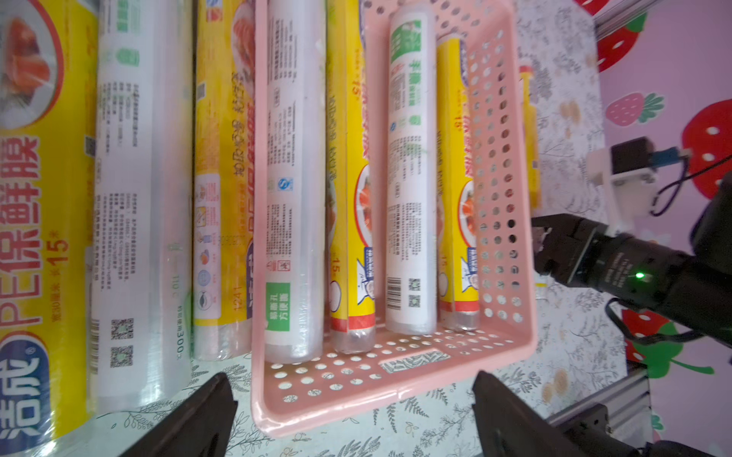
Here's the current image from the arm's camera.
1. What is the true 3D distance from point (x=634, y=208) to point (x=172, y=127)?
41.6 cm
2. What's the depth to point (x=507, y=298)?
26.1 cm
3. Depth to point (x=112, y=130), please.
14.4 cm
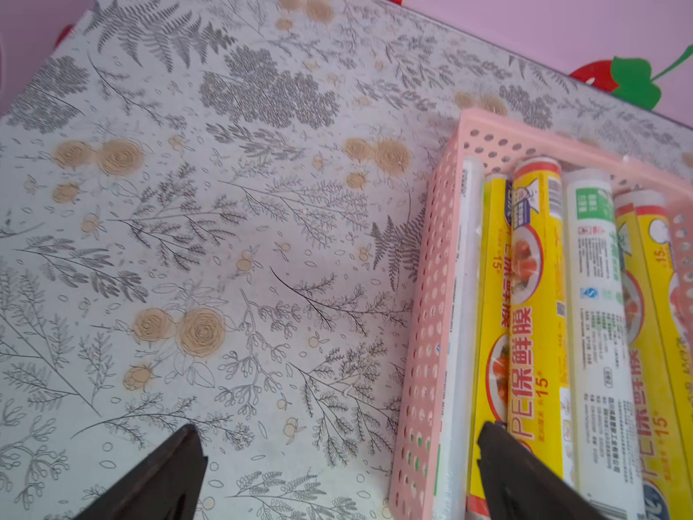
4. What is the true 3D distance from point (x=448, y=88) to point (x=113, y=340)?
44.8 cm
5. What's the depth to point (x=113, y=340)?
23.4 cm
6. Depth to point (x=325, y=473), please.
22.8 cm
